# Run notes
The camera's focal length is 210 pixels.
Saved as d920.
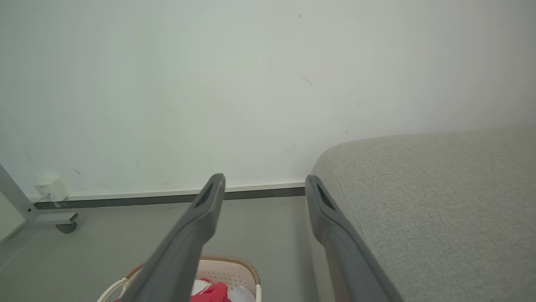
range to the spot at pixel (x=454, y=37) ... 0.525 m
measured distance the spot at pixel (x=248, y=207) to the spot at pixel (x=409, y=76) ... 0.687 m
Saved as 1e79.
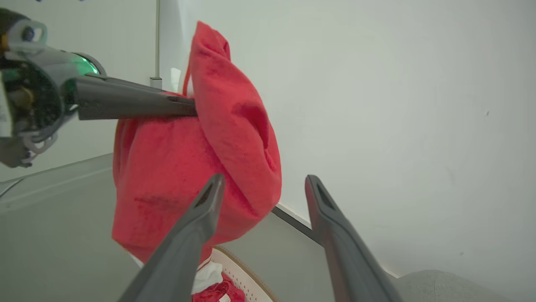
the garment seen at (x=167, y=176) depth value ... 0.126 m
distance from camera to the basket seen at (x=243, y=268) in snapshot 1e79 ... 0.491 m
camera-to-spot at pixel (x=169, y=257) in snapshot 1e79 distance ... 0.064 m
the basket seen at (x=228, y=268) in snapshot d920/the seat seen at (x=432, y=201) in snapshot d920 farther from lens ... The basket
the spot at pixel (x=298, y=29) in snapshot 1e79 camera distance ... 0.617 m
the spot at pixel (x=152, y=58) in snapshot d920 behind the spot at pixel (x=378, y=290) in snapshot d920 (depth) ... 0.524 m
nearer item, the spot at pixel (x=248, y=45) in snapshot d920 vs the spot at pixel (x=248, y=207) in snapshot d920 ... The spot at pixel (x=248, y=45) in snapshot d920
